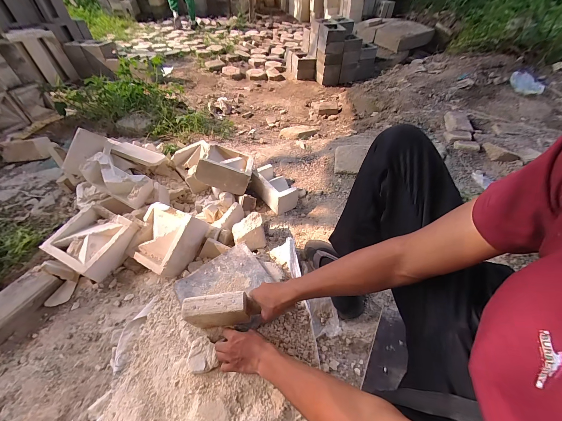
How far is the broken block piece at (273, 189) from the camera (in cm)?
99.3
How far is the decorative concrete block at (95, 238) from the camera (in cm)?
78.2
